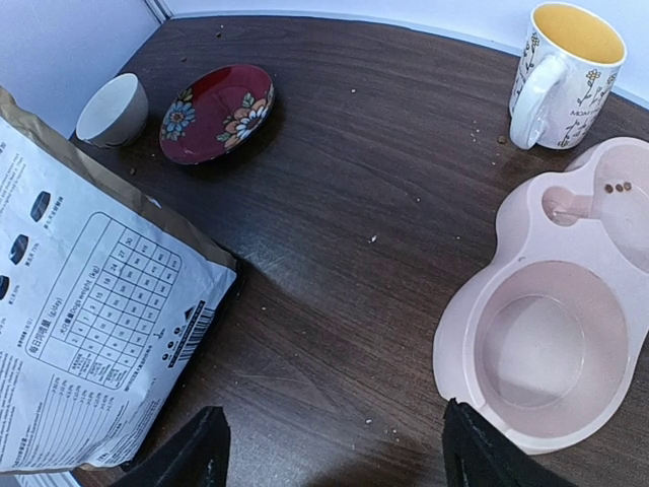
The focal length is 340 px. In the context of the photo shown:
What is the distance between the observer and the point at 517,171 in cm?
28.6

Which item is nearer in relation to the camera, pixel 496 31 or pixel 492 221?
pixel 492 221

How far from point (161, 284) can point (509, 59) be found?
1.419 feet

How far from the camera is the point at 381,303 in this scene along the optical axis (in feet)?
0.90

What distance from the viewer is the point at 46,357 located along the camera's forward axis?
0.15 meters

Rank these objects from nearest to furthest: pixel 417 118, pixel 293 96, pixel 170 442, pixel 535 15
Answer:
1. pixel 170 442
2. pixel 535 15
3. pixel 417 118
4. pixel 293 96

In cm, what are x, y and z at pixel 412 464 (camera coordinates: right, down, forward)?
(6.4, 17.2, 22.2)

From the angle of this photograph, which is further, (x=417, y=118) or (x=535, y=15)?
(x=417, y=118)

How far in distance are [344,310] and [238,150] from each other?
21.3 centimetres

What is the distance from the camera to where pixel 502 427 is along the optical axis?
17.9 centimetres

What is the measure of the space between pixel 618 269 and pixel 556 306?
0.06 m

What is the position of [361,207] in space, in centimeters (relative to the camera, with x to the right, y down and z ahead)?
(2.9, -3.0, 30.9)

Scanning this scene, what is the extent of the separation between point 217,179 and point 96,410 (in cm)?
26.0

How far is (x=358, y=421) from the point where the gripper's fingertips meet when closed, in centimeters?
17.6

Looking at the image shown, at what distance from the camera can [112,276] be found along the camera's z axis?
179 millimetres

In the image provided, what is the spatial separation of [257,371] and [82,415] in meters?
0.15

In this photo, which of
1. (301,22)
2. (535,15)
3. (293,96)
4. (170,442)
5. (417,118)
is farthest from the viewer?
(301,22)

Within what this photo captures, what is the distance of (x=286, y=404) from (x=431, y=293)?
0.15 metres

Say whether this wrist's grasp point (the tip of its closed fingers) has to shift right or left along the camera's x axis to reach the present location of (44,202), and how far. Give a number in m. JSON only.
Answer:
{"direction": "left", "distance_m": 0.149}

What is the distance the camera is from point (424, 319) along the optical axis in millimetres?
262

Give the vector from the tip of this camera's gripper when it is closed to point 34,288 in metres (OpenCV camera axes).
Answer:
(-0.162, -0.029, 0.046)

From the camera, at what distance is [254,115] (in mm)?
370

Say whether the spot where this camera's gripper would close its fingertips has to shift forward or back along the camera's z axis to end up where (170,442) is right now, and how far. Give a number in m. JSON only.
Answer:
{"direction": "back", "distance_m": 0.024}

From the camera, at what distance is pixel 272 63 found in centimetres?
41.3

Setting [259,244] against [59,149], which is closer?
[59,149]

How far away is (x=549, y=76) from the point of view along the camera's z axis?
19.5 cm

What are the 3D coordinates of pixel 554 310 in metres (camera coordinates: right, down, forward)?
(0.181, 0.056, 0.232)
